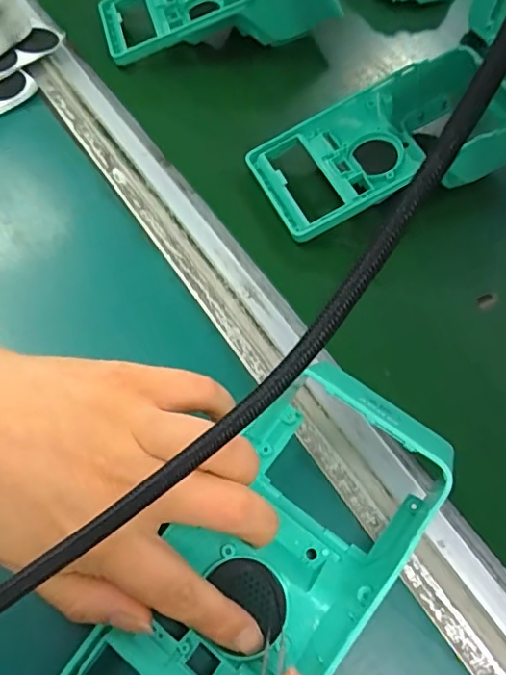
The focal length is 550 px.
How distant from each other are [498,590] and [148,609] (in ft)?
0.524

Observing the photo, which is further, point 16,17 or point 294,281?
point 16,17

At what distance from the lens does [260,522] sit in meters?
0.205

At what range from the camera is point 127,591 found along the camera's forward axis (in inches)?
7.74

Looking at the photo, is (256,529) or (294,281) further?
(294,281)

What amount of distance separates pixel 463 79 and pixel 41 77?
1.006 feet

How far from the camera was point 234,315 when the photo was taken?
1.035ft

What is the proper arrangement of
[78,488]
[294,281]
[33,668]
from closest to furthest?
[78,488]
[33,668]
[294,281]

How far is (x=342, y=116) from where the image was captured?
1.238 feet

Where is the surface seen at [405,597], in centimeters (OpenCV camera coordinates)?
(6.8, 11.6, 24.4)

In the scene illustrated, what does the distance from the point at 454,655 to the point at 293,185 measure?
0.290 meters

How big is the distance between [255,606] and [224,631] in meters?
0.020

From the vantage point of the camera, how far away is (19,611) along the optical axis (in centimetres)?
21.8

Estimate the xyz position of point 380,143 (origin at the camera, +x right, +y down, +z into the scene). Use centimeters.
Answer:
(8.7, -13.2, 37.6)

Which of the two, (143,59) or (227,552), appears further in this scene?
(143,59)

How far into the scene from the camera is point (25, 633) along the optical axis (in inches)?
8.55

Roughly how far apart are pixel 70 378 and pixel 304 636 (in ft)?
0.445

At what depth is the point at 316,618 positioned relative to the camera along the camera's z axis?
216 mm

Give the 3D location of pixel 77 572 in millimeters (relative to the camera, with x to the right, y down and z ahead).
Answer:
(-63, 85, 199)

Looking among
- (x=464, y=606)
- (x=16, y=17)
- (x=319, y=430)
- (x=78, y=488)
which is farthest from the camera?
(x=16, y=17)

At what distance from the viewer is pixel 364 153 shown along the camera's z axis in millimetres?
378

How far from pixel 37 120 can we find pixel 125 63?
0.090 metres

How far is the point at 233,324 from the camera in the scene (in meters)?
0.312
